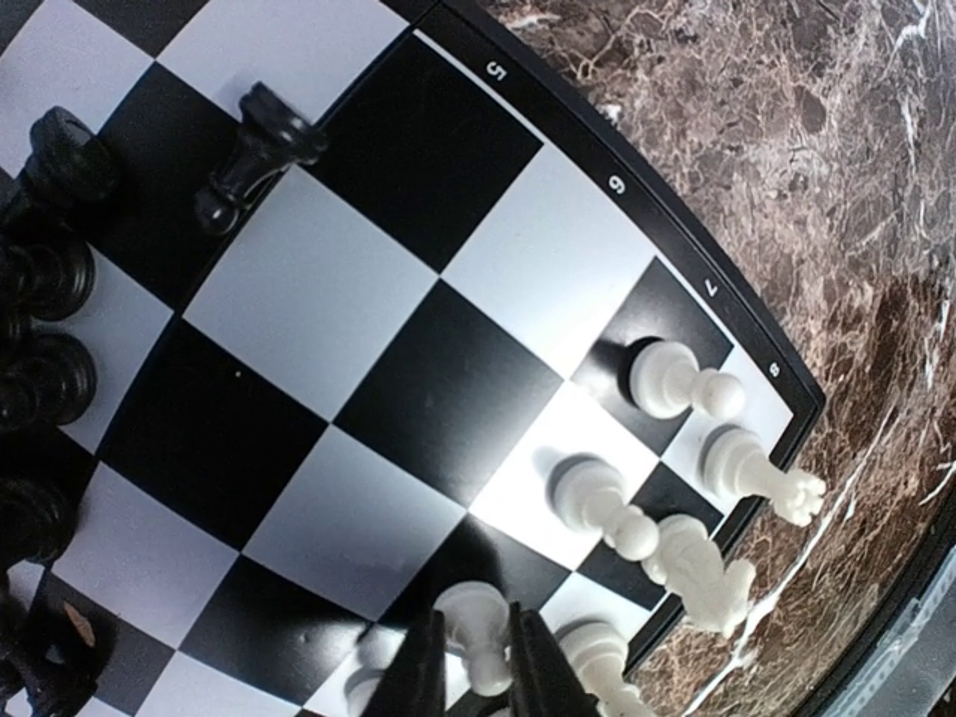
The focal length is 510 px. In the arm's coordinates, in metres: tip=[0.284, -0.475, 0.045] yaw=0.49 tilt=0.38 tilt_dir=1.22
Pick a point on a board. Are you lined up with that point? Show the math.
Board: pixel (350, 387)
Going straight down, the gripper lands at: (477, 632)
Offset right in the picture ≈ -0.019 m
Offset up in the picture ≈ 0.050 m
Picture right, in the arm's axes = (cos(yaw), sin(yaw)) = (cos(0.49), sin(0.49)) = (0.882, 0.471)
Picture up, in the arm's axes = (-sin(yaw), cos(yaw)) = (-0.471, 0.882)
Move = offset right · picture right + offset up · picture up = -0.019 · (0.882, 0.471) + 0.050 · (-0.471, 0.882) = (-0.040, 0.035) m
New position = tip + move = (0.284, -0.475) + (-0.040, 0.035) = (0.244, -0.440) m
Distance to move = √((-0.040)² + 0.035²) = 0.053 m
Lined up (within 0.02 m)? 0.053 ≥ 0.02, so no
